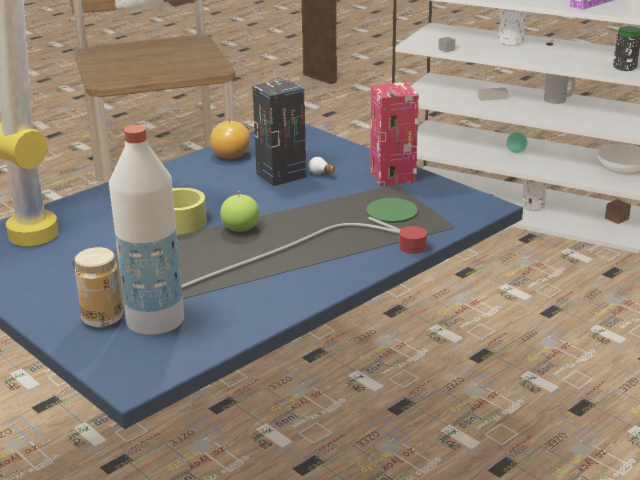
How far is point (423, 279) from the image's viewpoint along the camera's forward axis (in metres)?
2.84

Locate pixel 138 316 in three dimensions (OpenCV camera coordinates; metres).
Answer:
(-0.269, 0.113, 1.515)

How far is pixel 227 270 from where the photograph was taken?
1684 millimetres

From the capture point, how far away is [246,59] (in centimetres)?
457.7

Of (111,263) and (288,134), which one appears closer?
(111,263)

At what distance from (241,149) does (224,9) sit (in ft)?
11.19

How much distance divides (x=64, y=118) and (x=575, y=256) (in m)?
2.07

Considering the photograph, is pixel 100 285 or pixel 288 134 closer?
pixel 100 285

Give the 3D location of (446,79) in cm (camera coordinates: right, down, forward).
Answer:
(40.4, -51.3, 327.1)

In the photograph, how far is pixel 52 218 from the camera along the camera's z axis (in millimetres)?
1796

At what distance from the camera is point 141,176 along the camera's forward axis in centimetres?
141.8

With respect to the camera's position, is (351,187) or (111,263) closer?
(111,263)

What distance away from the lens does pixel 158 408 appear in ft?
4.61

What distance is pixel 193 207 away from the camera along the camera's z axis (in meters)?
1.80

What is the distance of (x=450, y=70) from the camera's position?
4401 millimetres

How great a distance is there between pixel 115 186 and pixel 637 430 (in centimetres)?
137.4

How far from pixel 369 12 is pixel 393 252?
3.67 m
